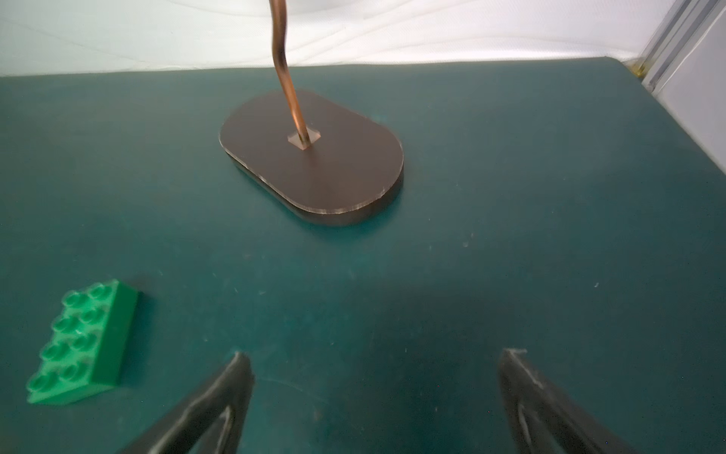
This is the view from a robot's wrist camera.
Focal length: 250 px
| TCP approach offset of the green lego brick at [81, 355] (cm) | 5 |
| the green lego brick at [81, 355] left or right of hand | left |
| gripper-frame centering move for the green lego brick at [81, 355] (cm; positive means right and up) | (-19, -6) |
